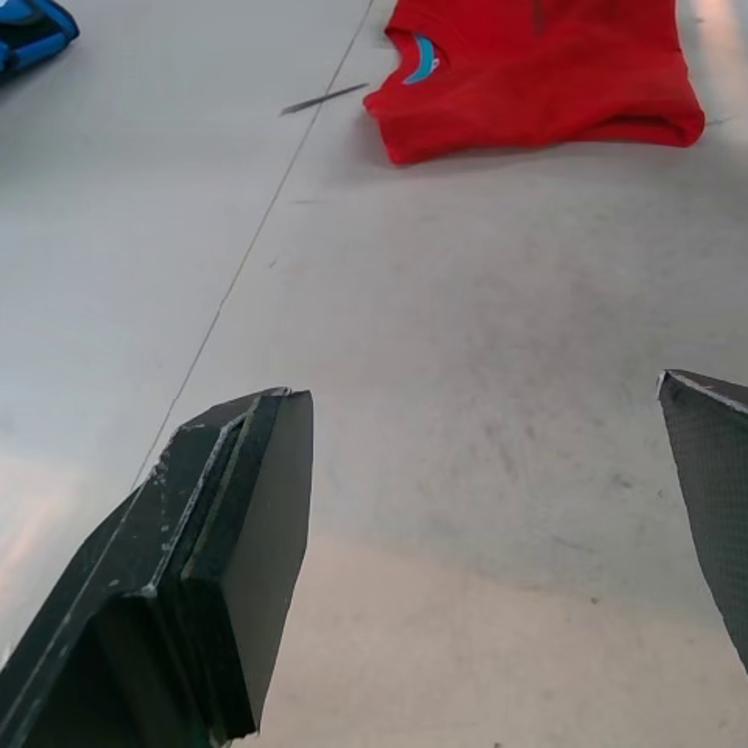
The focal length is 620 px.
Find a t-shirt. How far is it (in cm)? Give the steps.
Pixel: (538, 78)
Edge pixels: (382, 83), (684, 63)
Apparent span = √((684 - 382)² + (83 - 63)²) = 303 px
Real span ≈ 22.0 cm
Distance from the camera = focal length × real span / apparent span = 620 × 22.0 / 303 = 45.0 cm
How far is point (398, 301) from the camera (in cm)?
32.8
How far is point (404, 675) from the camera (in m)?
0.212
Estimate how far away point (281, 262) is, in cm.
35.7
